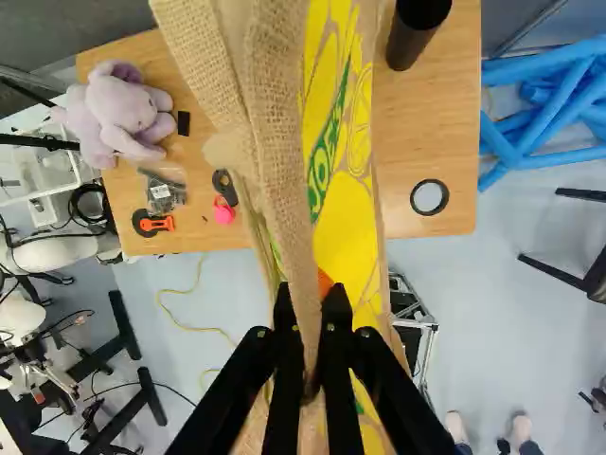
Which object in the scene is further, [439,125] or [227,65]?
[439,125]

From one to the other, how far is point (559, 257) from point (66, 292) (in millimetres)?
3429

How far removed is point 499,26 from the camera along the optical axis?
0.757 metres

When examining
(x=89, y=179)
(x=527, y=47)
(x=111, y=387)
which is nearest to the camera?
(x=89, y=179)

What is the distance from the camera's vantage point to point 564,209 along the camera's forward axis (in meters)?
1.162

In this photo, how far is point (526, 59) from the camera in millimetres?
857

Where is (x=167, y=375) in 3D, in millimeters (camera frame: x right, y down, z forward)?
(-1186, 1142, 1841)

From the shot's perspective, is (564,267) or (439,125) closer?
(439,125)

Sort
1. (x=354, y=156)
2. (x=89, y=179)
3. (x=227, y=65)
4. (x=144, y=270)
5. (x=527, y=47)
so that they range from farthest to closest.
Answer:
(x=144, y=270), (x=527, y=47), (x=89, y=179), (x=354, y=156), (x=227, y=65)

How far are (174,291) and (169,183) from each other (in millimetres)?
1266

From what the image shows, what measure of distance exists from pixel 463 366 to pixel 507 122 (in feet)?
4.711

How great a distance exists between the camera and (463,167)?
544 mm

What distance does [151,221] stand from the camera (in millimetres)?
685

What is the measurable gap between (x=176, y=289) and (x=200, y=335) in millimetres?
387

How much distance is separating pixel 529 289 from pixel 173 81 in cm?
191.2

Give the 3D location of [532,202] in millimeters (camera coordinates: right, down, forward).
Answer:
(1174, -182, 1179)

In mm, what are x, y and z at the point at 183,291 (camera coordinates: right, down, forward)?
(-920, 393, 1620)

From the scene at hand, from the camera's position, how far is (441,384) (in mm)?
1500

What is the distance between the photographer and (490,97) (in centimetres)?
108.3

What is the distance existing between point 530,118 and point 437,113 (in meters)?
0.885

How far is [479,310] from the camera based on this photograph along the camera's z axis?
135.5 cm

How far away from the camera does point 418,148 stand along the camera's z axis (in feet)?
1.802

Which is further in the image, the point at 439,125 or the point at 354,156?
the point at 439,125
